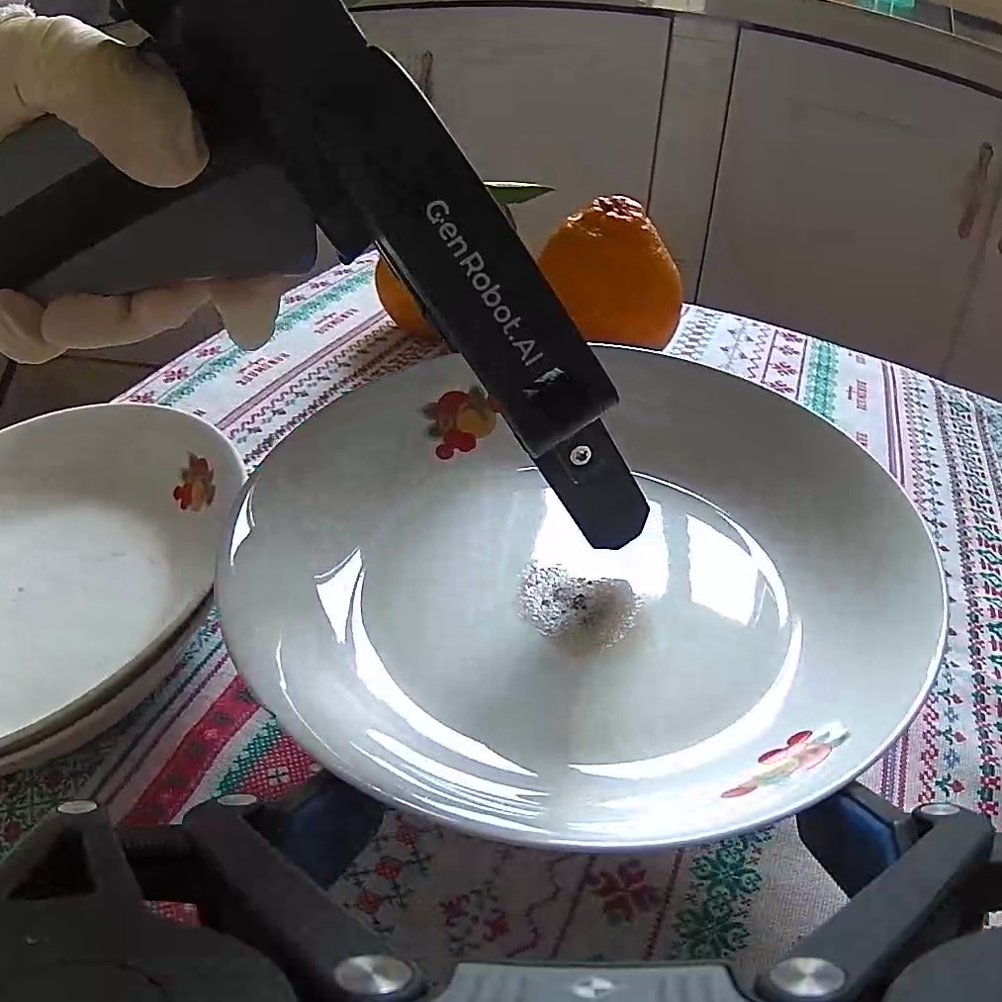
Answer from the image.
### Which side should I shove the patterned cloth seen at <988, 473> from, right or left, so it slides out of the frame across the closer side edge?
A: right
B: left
B: left

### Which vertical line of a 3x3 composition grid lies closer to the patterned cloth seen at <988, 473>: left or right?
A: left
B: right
B: right

